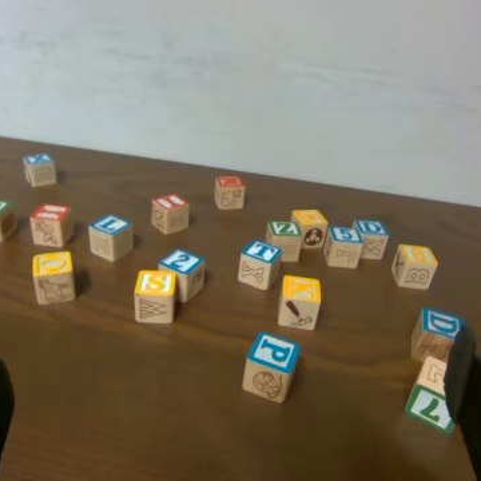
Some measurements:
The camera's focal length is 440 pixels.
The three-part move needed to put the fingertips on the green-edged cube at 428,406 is 133 millimeters right, 150 millimeters down and 144 millimeters forward.
